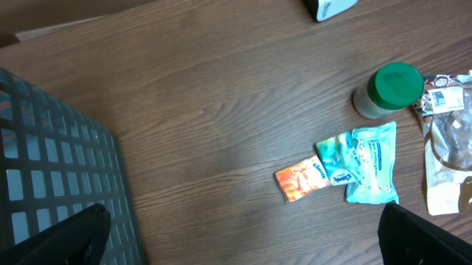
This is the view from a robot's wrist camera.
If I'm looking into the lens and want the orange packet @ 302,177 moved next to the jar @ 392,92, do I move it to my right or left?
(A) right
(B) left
B
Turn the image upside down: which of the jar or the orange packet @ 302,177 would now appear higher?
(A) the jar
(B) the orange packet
B
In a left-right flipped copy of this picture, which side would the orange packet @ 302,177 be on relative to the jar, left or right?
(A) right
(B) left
A
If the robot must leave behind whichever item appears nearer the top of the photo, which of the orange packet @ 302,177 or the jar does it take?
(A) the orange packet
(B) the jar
A
